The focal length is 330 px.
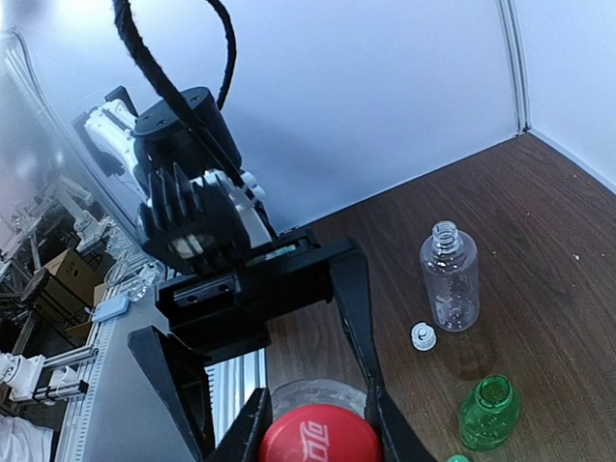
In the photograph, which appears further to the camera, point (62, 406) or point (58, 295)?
point (58, 295)

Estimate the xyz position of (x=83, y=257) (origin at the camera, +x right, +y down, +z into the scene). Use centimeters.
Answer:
(-214.8, 25.6, 263.5)

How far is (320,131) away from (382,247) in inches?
10.66

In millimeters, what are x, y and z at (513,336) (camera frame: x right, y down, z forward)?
(273, 142, 363)

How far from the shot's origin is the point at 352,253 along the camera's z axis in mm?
168

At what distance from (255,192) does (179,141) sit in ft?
0.26

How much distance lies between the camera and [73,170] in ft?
2.01

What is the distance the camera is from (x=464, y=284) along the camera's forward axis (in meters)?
0.35

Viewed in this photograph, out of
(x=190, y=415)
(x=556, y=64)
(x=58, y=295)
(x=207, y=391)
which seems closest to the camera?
(x=190, y=415)

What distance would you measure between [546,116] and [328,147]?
0.52m

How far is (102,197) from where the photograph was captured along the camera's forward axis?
669mm

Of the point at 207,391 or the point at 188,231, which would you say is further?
the point at 207,391

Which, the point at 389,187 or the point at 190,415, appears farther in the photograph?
the point at 389,187

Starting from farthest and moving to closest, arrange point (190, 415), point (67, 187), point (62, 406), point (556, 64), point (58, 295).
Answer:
point (58, 295) → point (67, 187) → point (62, 406) → point (556, 64) → point (190, 415)

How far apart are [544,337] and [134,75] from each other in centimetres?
81.3

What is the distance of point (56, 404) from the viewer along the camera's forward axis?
0.61 metres

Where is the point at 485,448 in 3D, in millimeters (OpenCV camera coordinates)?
(191, 237, 264)

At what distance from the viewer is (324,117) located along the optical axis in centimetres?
64.3

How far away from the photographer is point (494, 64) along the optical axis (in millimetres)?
606

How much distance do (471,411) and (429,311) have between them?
233 millimetres

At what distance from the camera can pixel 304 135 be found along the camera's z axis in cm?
66.1

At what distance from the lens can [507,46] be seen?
578 millimetres

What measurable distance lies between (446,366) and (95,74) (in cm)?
79.4
